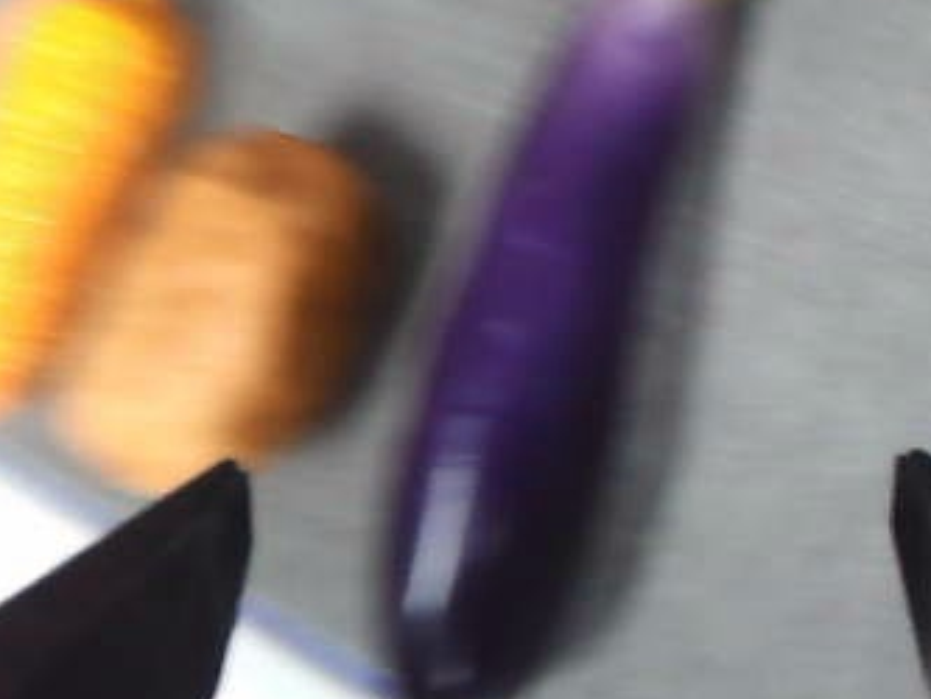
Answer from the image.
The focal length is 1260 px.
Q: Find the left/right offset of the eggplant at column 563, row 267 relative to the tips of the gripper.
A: Measured sideways from the fingers, the position of the eggplant at column 563, row 267 is 0.002 metres left.
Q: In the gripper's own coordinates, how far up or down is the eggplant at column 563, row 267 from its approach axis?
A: The gripper's vertical error to the eggplant at column 563, row 267, expressed in its own frame, is 0.042 metres down.
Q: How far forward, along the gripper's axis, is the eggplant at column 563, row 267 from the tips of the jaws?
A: The eggplant at column 563, row 267 lies ahead of the gripper tips, along the gripper axis, by 0.147 metres.
